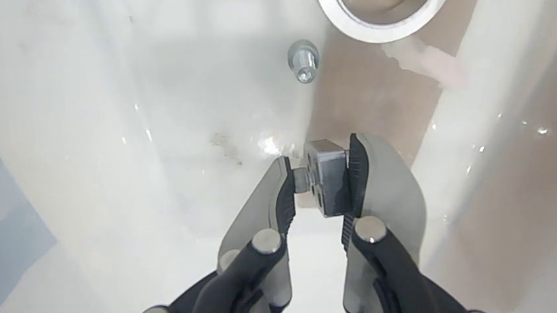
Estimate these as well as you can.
The real-world distance between the small bolt seen at x=302, y=61 and the small grey square nut seen at x=326, y=183 is approximately 5.0 cm.
Edge to edge, the small bolt seen at x=302, y=61 spans 1.3 cm.
